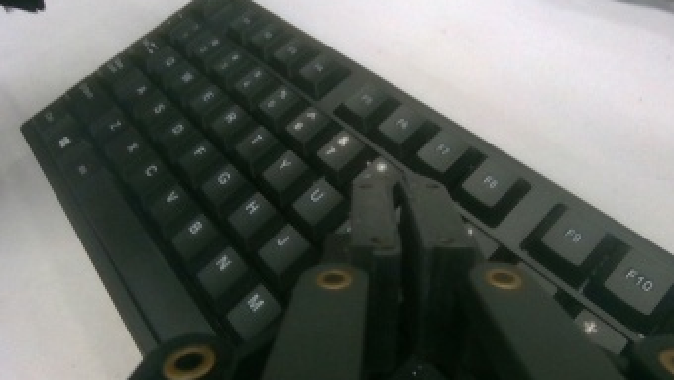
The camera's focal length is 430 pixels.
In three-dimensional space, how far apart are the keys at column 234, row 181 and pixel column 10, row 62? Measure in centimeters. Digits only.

22.1

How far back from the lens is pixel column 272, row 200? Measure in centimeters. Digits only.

15.6

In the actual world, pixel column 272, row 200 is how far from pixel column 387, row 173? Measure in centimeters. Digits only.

4.2

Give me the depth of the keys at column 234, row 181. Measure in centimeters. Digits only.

15.8

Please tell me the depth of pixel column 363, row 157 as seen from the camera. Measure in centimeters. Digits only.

15.1

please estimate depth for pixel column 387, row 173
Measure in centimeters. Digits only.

14.5

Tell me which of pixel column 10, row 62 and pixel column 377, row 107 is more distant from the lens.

pixel column 10, row 62

